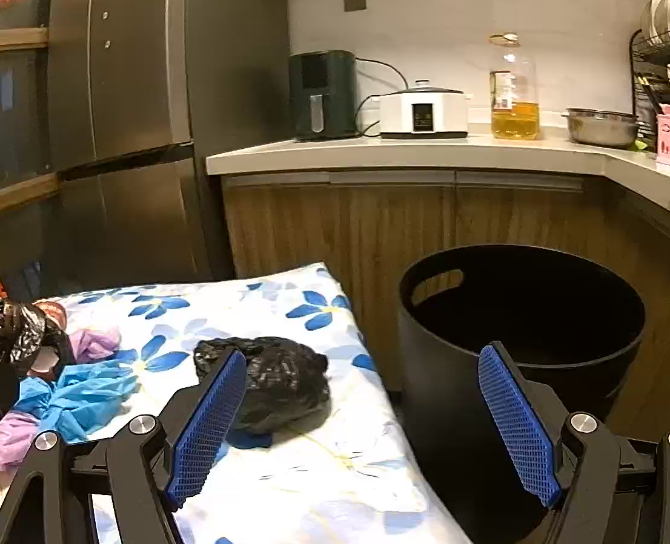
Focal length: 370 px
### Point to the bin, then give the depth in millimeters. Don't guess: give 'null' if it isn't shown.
(518, 330), 395 mm

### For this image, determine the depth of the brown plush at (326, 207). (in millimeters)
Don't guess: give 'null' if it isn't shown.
null

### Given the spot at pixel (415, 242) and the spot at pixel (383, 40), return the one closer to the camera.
the spot at pixel (415, 242)

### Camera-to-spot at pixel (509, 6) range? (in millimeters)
953 mm

